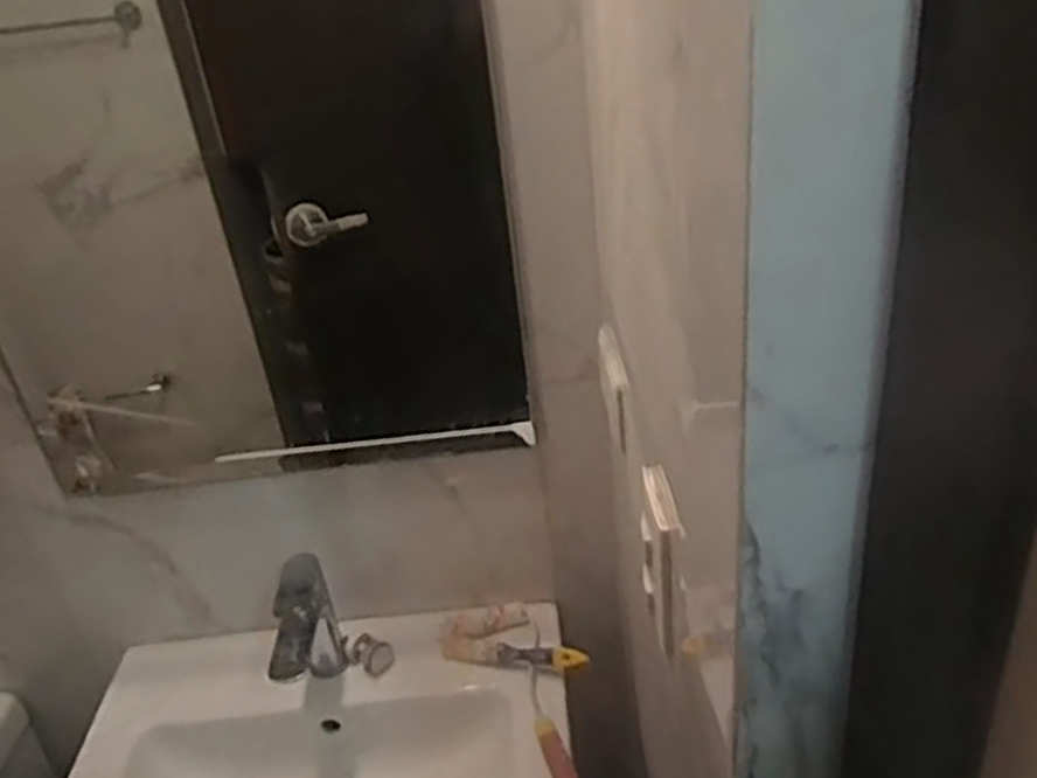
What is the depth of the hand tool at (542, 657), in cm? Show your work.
Edge pixels: (496, 655), (589, 661)
True span across the view ≈ 10.6 cm
Apparent span = √((589 − 496)² + (661 − 655)²) = 93 px
Focal length ≈ 910 px
Depth = focal length × true span ÷ apparent span = 910 × 10.6 ÷ 93 = 103.7 cm
